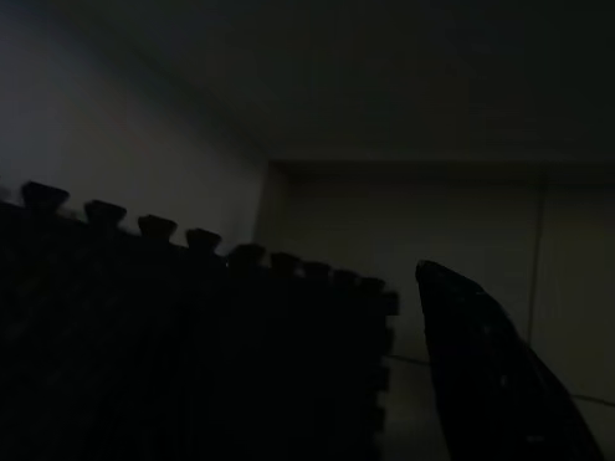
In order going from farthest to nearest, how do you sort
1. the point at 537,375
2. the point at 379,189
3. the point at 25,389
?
the point at 379,189 > the point at 25,389 > the point at 537,375

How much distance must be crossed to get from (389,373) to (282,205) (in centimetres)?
32.6

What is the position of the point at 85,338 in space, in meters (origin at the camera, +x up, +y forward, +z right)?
(-0.093, 0.421, -0.192)

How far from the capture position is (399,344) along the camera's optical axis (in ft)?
2.50

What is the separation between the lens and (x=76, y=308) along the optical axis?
1.371 ft

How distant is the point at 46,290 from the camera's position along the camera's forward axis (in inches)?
15.82

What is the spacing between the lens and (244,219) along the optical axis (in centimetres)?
79.7

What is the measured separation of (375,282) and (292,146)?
267mm

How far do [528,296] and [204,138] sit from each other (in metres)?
0.51

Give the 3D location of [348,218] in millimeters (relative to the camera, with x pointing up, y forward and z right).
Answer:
(21, 820, 66)

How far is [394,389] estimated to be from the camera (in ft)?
2.50

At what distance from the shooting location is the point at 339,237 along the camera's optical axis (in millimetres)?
819

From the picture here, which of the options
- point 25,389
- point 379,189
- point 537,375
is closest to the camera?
point 537,375

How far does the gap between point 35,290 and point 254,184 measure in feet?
1.50

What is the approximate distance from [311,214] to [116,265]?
0.44m

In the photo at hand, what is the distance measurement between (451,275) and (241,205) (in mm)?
708

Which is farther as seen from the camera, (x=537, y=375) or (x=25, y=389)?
(x=25, y=389)

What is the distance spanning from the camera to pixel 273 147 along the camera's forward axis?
33.01 inches

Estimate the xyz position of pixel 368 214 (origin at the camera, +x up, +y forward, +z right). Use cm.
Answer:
(2.7, 80.9, 9.7)

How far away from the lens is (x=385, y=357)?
2.481 feet

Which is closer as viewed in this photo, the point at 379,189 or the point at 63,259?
the point at 63,259

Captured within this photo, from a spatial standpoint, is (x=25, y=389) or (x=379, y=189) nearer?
(x=25, y=389)

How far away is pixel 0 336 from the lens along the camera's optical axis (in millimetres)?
376
